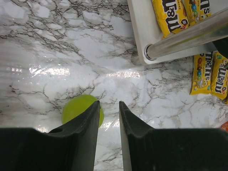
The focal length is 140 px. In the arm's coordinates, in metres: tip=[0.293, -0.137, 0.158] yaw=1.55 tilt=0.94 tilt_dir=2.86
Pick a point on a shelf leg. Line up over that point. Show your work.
Shelf leg: pixel (185, 38)
Spot straight below the gripper: (91, 99)
Gap right in the image ≈ 0.095 m
Gap up in the image ≈ 0.079 m
Image right, in the arm's axes = (cos(yaw), sin(yaw)) = (cos(1.55), sin(1.55)) = (0.021, 1.000)
Image up, in the arm's axes = (-sin(yaw), cos(yaw)) = (-1.000, 0.021)
Move = gap right × image right + gap up × image up = 0.095 × (0.021, 1.000) + 0.079 × (-1.000, 0.021) = (-0.077, 0.097) m
New position = tip + move = (0.293, -0.137) + (-0.077, 0.097) = (0.216, -0.040) m
Length of the move = √((-0.077)² + 0.097²) = 0.124 m
Already lined up (within 0.02 m)? 0.124 ≥ 0.02, so no
